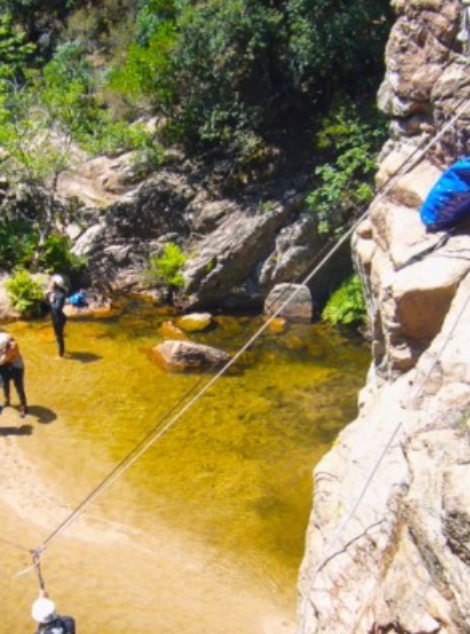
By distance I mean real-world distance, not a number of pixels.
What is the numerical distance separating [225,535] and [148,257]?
10316mm

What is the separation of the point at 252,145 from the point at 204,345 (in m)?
5.97

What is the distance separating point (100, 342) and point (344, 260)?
233 inches

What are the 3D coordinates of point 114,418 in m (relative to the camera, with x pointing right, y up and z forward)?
(-2.06, -1.73, 12.92)

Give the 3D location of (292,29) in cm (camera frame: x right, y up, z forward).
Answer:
(120, 615, 1762)

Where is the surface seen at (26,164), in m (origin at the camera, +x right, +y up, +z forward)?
(-5.17, 3.71, 19.16)

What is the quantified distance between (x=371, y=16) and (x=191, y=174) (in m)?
5.37

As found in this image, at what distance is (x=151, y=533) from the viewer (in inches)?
390

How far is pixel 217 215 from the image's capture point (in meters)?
18.8

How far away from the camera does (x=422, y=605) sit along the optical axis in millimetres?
4405

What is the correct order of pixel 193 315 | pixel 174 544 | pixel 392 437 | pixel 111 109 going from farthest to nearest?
pixel 111 109
pixel 193 315
pixel 174 544
pixel 392 437

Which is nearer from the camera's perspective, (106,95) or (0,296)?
(0,296)

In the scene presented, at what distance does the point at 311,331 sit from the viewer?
1678cm

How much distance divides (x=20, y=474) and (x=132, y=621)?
3.56m

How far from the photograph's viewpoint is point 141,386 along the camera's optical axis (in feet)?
46.4

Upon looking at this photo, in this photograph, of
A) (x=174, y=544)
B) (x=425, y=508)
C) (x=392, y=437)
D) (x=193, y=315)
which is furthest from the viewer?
(x=193, y=315)

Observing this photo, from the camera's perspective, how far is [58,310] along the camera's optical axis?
49.2 ft

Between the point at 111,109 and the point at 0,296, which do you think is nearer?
the point at 0,296

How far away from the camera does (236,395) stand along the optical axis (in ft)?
45.1

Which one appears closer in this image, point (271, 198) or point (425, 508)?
point (425, 508)

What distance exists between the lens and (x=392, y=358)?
806cm

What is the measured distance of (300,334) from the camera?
16646 mm

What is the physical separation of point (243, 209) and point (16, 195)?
578 centimetres
